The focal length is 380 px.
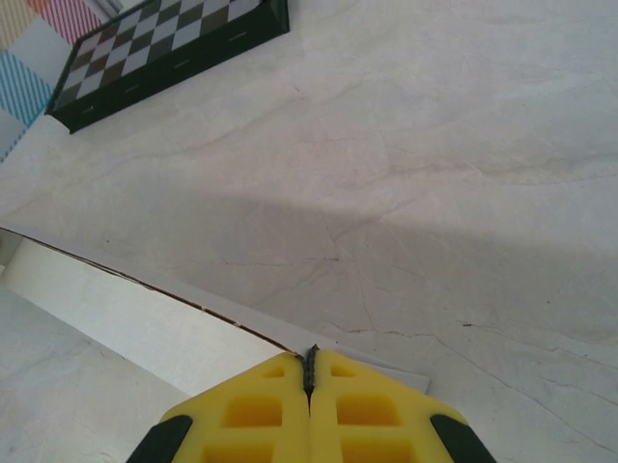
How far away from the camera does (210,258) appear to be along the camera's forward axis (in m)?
0.322

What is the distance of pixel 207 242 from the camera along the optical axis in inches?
13.12

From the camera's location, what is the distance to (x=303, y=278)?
0.276m

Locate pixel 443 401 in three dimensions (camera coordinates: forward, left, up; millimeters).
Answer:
(204, -75, -91)

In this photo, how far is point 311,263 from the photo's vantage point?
0.914 feet

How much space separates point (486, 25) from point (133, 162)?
388 millimetres

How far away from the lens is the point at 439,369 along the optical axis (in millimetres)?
211

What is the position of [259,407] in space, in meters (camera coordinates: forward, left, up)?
(0.070, 0.008, -0.032)

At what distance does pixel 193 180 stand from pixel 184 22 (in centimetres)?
23.4

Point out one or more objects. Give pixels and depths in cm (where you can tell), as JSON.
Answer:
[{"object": "checkerboard", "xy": [164, 49], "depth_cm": 46.1}, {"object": "paper box", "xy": [126, 309]}]

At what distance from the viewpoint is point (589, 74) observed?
25.9 cm

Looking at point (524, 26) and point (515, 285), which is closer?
point (515, 285)

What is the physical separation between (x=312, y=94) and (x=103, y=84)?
0.973 ft

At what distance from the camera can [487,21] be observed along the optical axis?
1.055 feet

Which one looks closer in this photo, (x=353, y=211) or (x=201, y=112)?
(x=353, y=211)

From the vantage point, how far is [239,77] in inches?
17.25

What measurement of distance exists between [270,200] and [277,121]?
95 millimetres

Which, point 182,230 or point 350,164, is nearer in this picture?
point 350,164
